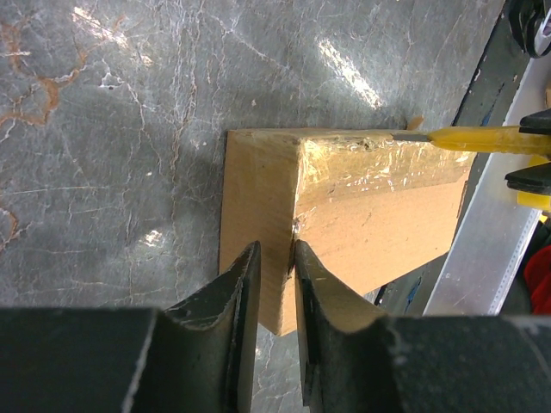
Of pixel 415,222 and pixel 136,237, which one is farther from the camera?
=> Pixel 415,222 is more distant.
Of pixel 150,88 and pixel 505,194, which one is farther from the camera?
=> Pixel 505,194 is more distant.
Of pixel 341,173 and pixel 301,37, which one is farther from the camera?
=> Pixel 301,37 is more distant.
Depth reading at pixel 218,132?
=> Roughly 16.2 cm.
